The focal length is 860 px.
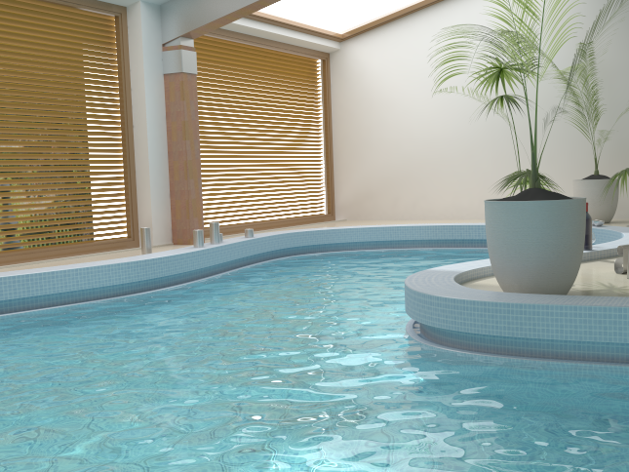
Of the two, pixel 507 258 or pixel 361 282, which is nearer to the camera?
pixel 507 258

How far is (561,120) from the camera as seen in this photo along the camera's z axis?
44.8ft

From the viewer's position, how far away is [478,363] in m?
4.92

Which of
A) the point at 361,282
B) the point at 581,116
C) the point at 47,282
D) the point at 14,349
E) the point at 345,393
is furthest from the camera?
the point at 581,116

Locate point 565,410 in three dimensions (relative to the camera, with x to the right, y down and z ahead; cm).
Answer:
(115, 80, 390)

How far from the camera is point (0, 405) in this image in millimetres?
4440

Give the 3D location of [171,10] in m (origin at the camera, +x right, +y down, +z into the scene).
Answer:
(-1.81, -2.85, 11.07)

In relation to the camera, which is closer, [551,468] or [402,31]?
[551,468]

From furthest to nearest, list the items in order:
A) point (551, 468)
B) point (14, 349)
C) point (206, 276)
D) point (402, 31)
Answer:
point (402, 31) > point (206, 276) > point (14, 349) > point (551, 468)

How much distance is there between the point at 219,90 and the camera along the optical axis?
1306 cm

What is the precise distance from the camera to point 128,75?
11.0 m

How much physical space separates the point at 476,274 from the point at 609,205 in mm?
6415

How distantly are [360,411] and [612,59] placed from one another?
10.8m

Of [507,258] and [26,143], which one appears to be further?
[26,143]

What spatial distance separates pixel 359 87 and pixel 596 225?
232 inches

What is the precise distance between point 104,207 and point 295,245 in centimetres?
258

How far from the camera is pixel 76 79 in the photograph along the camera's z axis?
10.5 meters

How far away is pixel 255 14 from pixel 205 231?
3318mm

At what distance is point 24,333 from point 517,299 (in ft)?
12.2

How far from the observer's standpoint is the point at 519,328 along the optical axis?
195 inches

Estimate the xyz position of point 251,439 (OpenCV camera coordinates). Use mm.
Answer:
(-269, 865, 3677)

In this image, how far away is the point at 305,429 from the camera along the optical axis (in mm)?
3781

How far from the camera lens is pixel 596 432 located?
11.7ft
